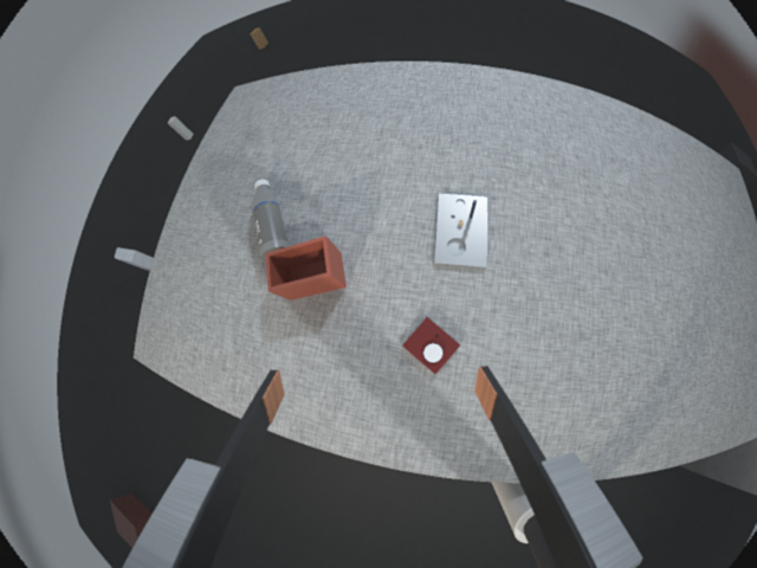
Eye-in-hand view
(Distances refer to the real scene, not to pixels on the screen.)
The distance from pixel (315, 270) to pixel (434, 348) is 24cm.
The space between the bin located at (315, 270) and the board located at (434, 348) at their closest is 13cm.
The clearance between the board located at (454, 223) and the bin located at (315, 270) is 15cm.
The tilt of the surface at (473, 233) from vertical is 90°.
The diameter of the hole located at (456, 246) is 3cm.
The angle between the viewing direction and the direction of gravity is 17°.
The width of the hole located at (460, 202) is 2cm.
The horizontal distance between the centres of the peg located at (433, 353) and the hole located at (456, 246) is 17cm.
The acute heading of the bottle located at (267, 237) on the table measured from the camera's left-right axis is 69°.
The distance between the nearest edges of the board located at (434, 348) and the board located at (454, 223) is 9cm.
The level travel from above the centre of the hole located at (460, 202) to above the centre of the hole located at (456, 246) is 8cm.
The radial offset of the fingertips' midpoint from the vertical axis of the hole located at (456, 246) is 19cm.
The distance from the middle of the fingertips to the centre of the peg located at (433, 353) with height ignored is 3cm.
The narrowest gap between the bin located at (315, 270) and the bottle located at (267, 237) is 2cm.
